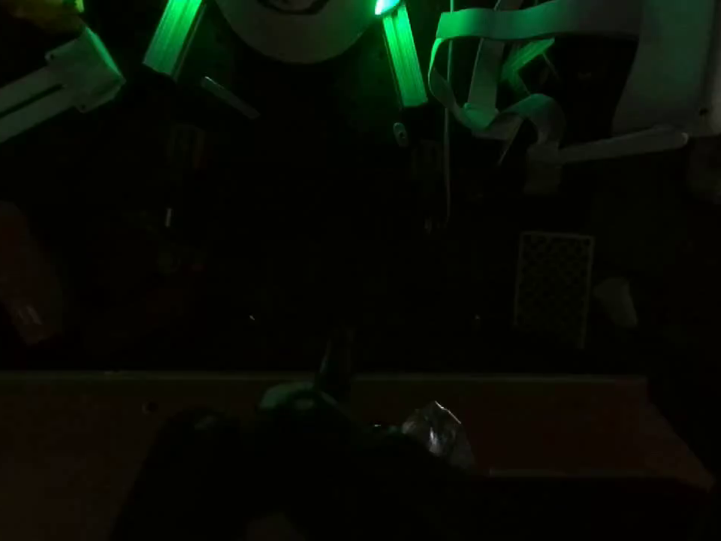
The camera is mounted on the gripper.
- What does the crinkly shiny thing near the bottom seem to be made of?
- It seems to be made of clear plastic.
- camera to the surface at [11, 424] distance pls
- Looking through the camera, the surface at [11, 424] is about 17.4 inches away.
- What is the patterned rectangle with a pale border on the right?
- It looks like a playing card lying face down.
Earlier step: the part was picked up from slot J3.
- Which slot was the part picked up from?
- The part was picked up from slot J3.
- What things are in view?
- Green-lit strips, a curled pale band, a patterned card, crinkled clear wrap, a reddish ledge.
